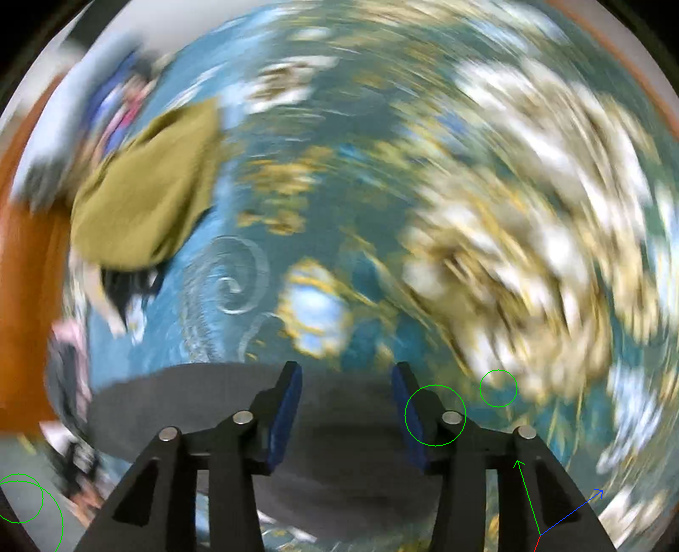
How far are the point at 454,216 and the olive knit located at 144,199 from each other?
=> My estimate is 419 mm.
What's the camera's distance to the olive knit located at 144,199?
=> Roughly 288 mm from the viewpoint.
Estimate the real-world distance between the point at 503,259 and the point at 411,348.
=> 116 mm
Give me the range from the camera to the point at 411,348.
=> 216 mm, roughly.
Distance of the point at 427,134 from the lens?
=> Around 235 mm.
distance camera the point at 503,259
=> It's about 199 mm away.
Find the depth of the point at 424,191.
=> Close to 230 mm.
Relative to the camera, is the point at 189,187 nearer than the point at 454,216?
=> no
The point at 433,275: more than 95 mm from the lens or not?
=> yes
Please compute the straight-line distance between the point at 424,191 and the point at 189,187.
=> Close to 313 mm.
